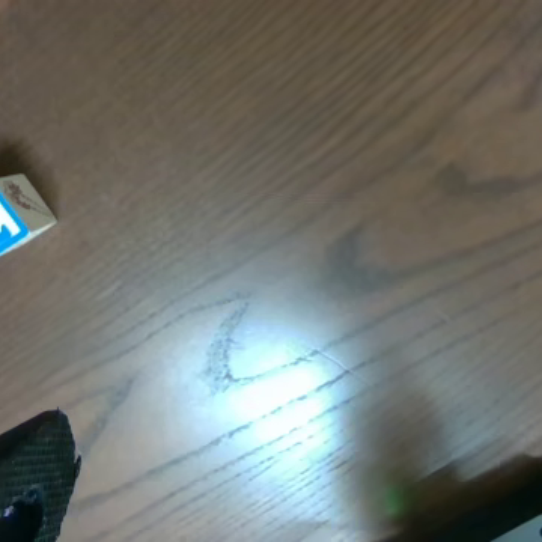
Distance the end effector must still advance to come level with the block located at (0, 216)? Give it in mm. 144 mm
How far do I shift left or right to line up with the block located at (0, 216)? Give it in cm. 14.2 cm left
